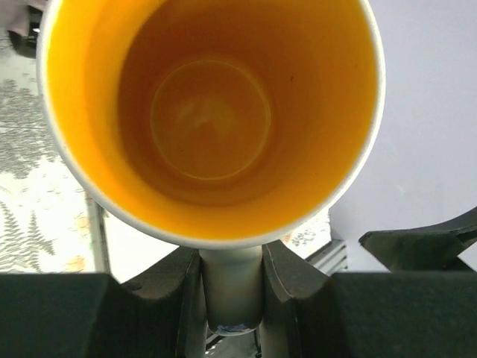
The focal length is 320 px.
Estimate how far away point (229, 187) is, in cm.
15.0
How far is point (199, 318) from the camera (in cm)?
9.8
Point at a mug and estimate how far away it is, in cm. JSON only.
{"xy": [213, 96], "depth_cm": 15.8}
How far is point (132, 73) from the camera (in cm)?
12.3
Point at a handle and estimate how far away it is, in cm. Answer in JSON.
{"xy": [232, 266], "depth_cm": 10.0}
